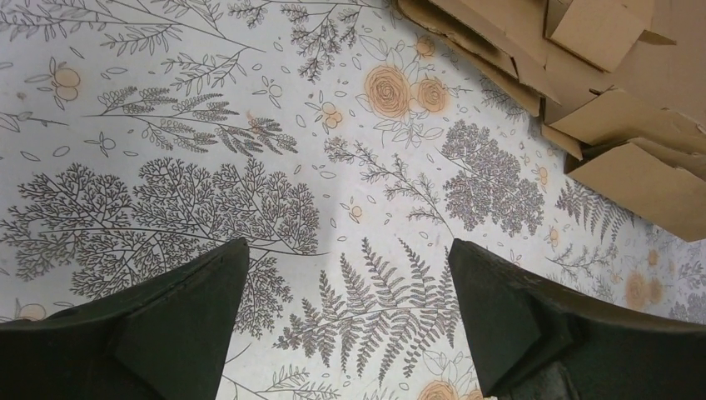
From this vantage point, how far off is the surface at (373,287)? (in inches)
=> 9.8
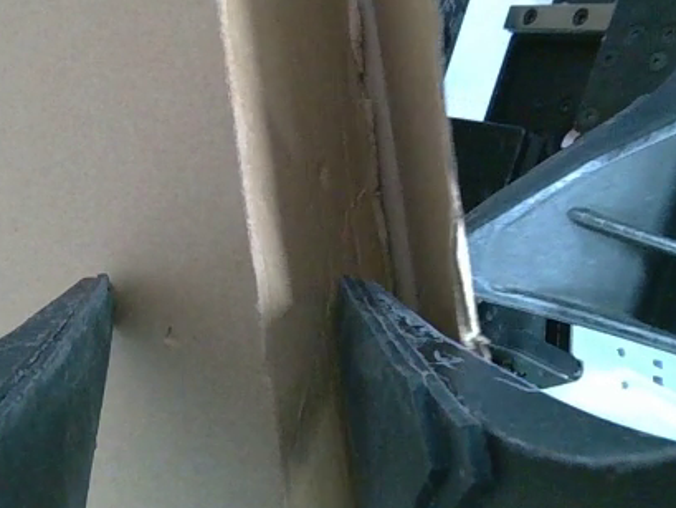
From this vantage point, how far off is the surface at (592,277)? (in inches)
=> 6.9
